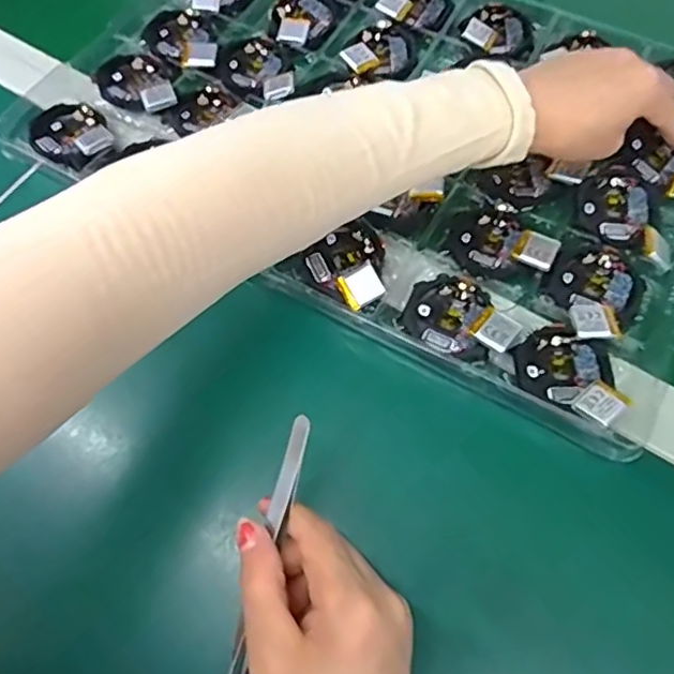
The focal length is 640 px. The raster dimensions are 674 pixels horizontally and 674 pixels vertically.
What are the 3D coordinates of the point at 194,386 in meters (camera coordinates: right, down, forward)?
(-0.097, 0.033, 0.443)

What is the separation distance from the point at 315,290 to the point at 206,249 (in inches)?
4.95

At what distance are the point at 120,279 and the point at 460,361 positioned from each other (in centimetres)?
19.5

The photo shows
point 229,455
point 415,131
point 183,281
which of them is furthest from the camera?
point 229,455

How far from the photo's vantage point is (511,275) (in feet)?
1.248

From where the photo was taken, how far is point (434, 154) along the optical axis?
305 millimetres

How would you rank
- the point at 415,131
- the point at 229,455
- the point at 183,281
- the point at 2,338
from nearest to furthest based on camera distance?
the point at 2,338 → the point at 183,281 → the point at 415,131 → the point at 229,455

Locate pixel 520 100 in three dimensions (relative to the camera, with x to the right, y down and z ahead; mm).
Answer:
(94, -121, 317)

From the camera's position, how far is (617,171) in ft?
1.289

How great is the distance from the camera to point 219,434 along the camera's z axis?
1.474 feet

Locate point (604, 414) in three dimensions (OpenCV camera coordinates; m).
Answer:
(0.136, 0.039, 0.323)

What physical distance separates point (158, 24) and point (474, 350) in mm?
346

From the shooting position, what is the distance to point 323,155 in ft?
0.893

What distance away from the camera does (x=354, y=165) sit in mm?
283

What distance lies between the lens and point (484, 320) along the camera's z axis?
1.141 feet

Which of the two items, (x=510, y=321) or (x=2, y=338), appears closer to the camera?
(x=2, y=338)

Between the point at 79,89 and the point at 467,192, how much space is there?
280 mm

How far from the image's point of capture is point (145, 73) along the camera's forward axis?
45.2 centimetres

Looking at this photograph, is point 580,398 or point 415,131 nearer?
point 415,131

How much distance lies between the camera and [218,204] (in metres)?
0.251

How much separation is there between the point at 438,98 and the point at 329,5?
0.754 ft

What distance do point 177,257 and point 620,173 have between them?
290 millimetres
